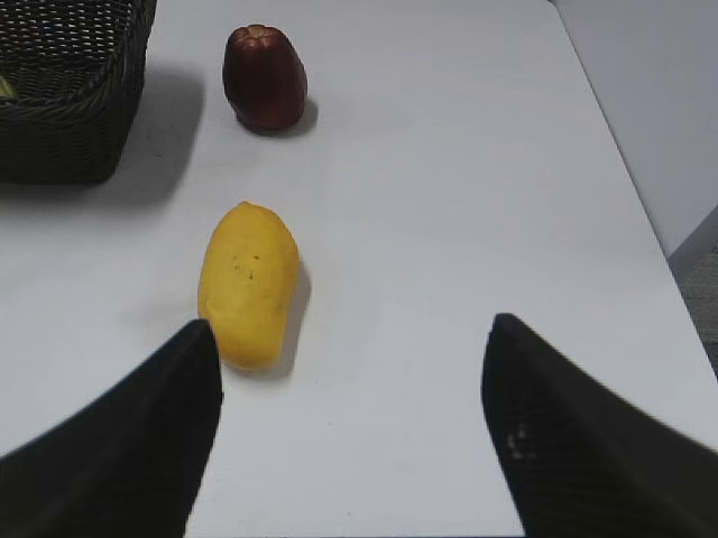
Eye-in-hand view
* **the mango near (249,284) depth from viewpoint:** 34cm.
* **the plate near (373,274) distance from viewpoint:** Not in view.
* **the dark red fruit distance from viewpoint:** 47cm.
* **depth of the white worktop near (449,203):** 46cm.
